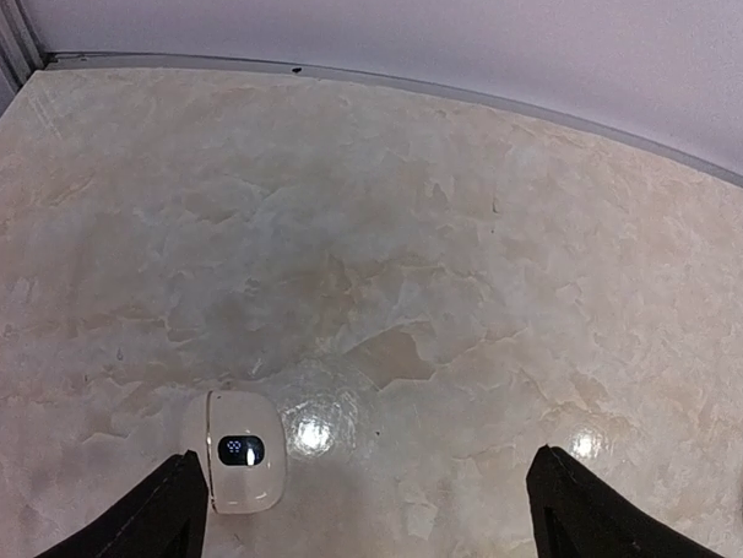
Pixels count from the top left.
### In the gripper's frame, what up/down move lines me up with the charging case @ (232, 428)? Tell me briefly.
Move 4.4 cm down.

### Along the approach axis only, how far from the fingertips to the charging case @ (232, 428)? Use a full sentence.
In the gripper's forward direction, the gap from the tips to the charging case measures 5.5 cm.

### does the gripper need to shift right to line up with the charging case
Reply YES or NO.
NO

